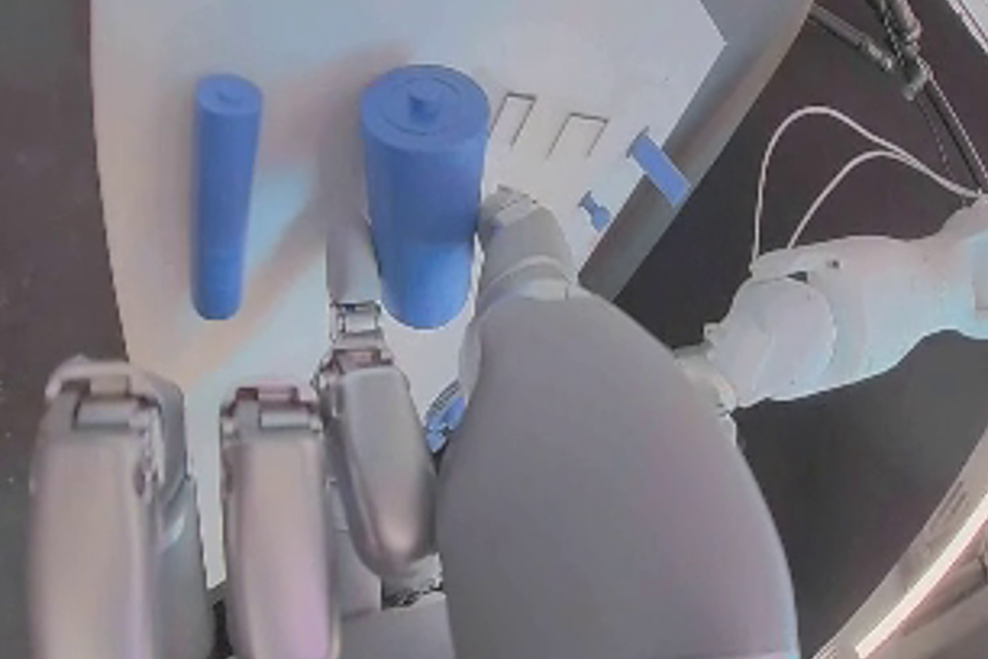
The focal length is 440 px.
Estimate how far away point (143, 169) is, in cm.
7.9
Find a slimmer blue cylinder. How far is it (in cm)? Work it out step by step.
Location: (224, 188)
Endpoints: (219, 318), (228, 76)
Size in the image = sqrt((228 - 219)**2 + (318 - 76)**2) = 242 px
Physical size ~ 4.9 cm
Distance = focal length * physical size / size in the image = 440 * 4.9 / 242 = 8.9 cm
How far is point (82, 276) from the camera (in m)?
0.087
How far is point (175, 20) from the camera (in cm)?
6.5
